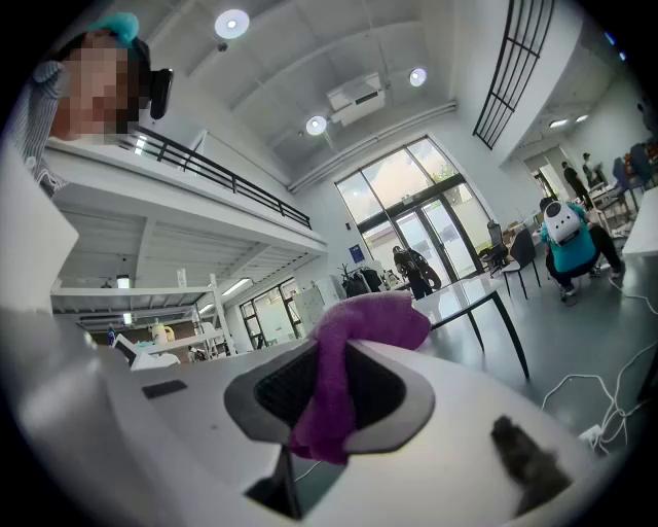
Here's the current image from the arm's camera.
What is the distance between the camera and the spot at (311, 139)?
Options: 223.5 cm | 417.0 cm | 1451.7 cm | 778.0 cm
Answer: 417.0 cm
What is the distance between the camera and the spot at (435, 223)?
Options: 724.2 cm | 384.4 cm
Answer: 384.4 cm
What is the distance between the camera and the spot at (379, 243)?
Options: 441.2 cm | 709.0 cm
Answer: 441.2 cm
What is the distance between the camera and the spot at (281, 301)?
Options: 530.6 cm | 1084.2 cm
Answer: 530.6 cm
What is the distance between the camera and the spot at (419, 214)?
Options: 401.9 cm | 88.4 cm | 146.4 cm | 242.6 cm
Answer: 401.9 cm
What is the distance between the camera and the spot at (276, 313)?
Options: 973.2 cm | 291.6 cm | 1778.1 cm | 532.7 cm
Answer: 532.7 cm
